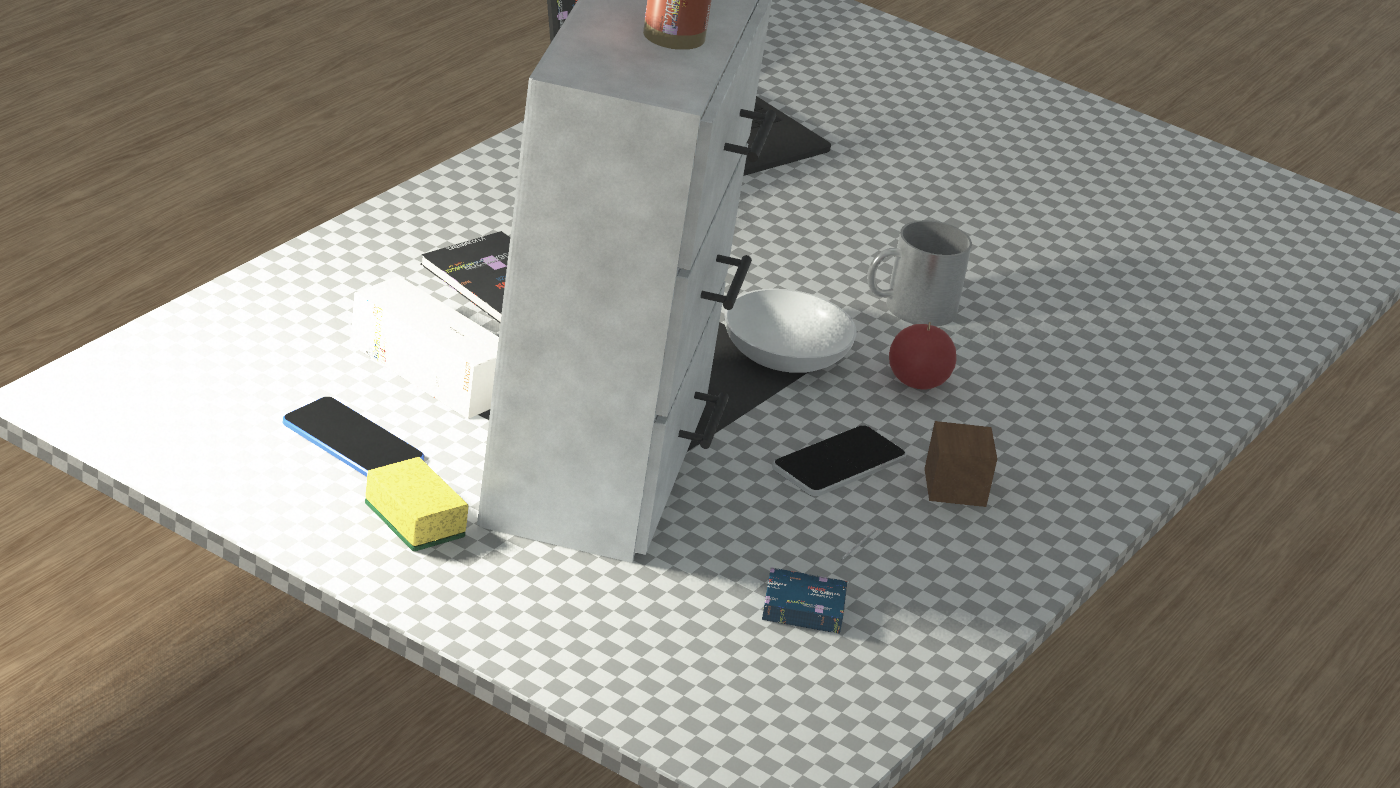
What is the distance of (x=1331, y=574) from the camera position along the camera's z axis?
424.4cm

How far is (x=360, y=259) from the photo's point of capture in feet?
11.017

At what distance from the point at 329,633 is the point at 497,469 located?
3.212 feet

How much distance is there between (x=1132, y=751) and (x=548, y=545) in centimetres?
120.3

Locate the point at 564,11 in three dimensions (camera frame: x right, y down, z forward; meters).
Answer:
(-0.175, -0.493, 3.665)

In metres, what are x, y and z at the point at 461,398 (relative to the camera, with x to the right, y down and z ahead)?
(-0.259, 0.005, 3.090)

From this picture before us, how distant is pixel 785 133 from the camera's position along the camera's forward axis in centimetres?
376.9

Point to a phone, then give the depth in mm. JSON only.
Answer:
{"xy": [839, 460], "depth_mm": 3114}

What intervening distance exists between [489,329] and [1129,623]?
48.78 inches

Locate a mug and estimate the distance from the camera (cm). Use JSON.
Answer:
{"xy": [925, 272], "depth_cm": 337.0}

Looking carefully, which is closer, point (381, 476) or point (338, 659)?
point (381, 476)

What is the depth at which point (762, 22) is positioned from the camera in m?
2.876

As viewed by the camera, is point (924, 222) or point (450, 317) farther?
point (924, 222)

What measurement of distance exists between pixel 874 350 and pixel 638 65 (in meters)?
0.729

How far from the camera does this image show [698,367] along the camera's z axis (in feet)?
9.878

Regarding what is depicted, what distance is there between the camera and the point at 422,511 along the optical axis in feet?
9.401

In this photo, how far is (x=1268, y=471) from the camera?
4.468m

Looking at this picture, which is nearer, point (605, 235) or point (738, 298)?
point (605, 235)

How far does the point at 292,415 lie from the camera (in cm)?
304.1
